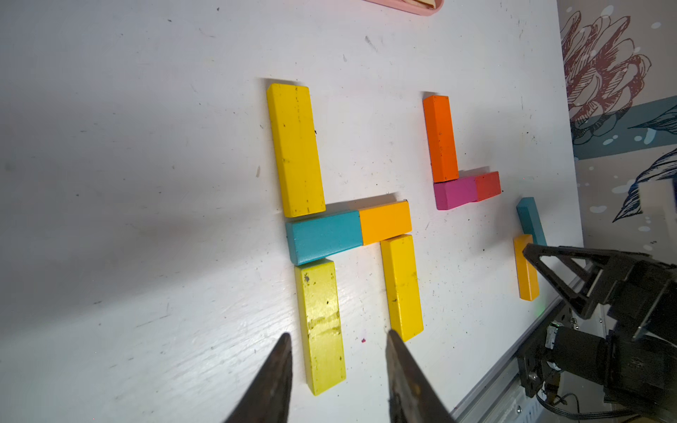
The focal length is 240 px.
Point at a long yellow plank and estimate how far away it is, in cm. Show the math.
Pixel: (396, 247)
Opposite edges: (395, 236), (409, 339)
Span in pixels = √((409 − 395)² + (339 − 236)²) = 104 px
Actual span ≈ 9.2 cm
Distance from the camera = focal length × actual span ÷ span in pixels = 240 × 9.2 ÷ 104 = 21.2 cm
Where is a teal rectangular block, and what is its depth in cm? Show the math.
Pixel: (321, 237)
Opposite edges: (288, 244), (361, 231)
Span in pixels = √((361 − 288)² + (244 − 231)²) = 74 px
Actual span ≈ 6.1 cm
Distance from the camera = focal length × actual span ÷ span in pixels = 240 × 6.1 ÷ 74 = 19.8 cm
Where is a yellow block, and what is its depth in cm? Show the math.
Pixel: (290, 110)
Opposite edges: (275, 151), (316, 145)
Span in pixels = √((316 − 275)² + (151 − 145)²) = 41 px
Actual span ≈ 3.1 cm
Distance from the camera = focal length × actual span ÷ span in pixels = 240 × 3.1 ÷ 41 = 18.1 cm
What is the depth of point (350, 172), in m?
0.214
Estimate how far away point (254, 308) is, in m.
0.169
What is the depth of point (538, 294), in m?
0.371
